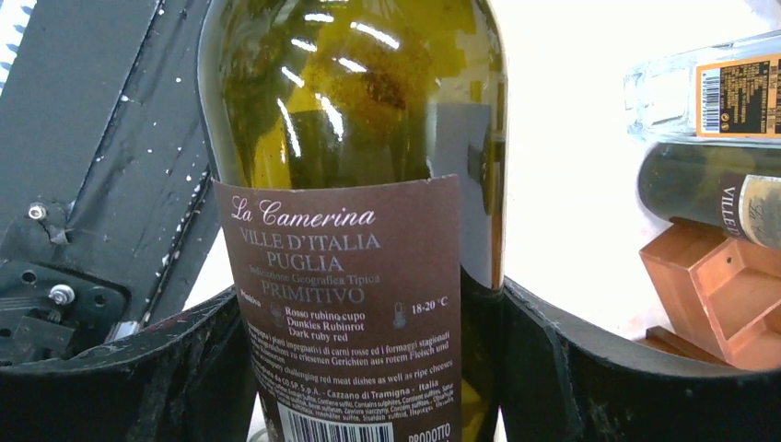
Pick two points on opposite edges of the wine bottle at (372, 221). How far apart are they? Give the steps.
Physical span ≈ 6.4 cm
Opposite edges: (222, 221), (504, 221)
Span in the image = 504 − 222 = 282 px
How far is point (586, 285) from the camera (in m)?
0.347
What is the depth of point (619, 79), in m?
0.309
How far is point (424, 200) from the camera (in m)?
0.077
